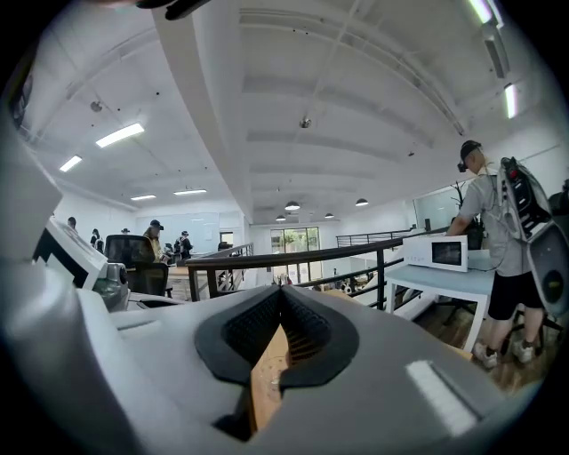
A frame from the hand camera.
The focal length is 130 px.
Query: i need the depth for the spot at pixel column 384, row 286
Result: 105 cm
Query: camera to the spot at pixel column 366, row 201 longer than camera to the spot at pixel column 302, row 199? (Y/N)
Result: N
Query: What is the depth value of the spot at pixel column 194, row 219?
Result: 498 cm
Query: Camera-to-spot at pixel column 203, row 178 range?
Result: 460 cm
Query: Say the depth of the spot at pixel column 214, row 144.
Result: 127 cm
